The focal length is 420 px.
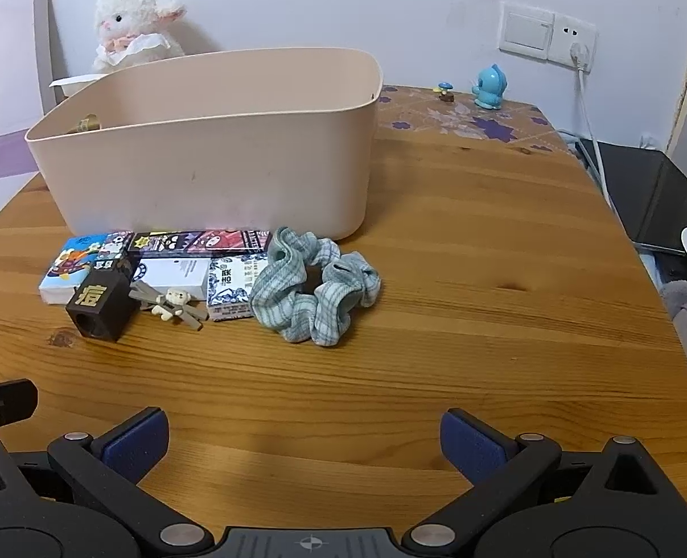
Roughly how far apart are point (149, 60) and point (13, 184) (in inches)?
17.73

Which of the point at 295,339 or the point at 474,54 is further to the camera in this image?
the point at 474,54

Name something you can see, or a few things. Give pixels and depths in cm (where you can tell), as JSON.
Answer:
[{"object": "green checked scrunchie", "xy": [313, 287]}, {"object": "blue figurine", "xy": [488, 87], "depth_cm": 58.6}, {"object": "beige plastic bin", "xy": [222, 170], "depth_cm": 28.1}, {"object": "gold character", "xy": [88, 295], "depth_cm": 25.9}]

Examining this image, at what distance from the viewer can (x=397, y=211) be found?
0.386 metres

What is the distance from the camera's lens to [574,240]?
0.366m

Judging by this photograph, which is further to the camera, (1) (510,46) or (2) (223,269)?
(1) (510,46)

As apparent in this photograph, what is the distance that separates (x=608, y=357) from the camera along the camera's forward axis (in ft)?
0.875

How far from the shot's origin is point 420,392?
9.74 inches

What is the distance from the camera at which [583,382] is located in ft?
0.824

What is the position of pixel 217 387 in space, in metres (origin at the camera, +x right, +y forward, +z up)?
(-0.077, 0.246, -0.066)

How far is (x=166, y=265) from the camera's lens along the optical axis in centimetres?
30.5

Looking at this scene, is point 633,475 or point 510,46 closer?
point 633,475

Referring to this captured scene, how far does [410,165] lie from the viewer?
0.454 metres

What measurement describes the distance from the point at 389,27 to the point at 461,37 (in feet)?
0.390

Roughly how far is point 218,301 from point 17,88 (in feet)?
2.379

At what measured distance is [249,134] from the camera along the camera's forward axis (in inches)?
10.27

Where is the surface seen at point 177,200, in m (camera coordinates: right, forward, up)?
(-0.124, 0.300, 0.061)

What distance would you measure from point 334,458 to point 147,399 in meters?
0.121
